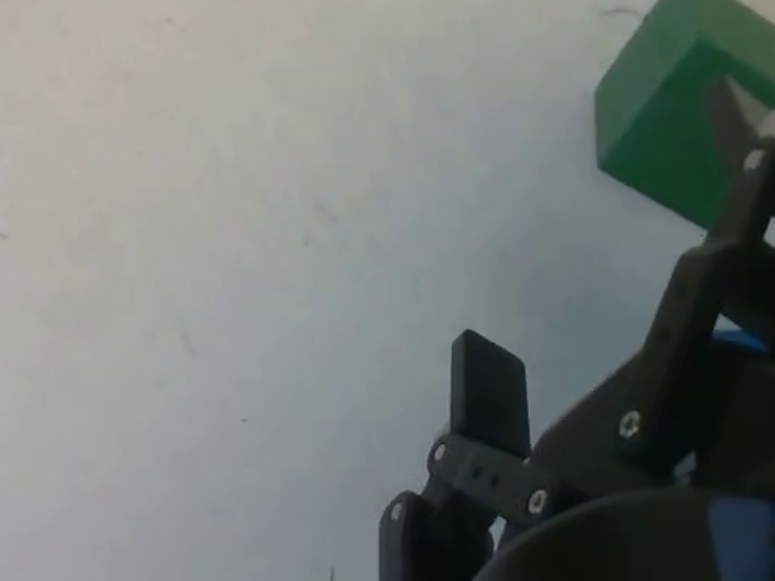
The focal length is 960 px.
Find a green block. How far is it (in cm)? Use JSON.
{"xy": [683, 97], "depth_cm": 27.4}
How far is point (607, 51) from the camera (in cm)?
32.1
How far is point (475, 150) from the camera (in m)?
0.350
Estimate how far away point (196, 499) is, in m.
0.499
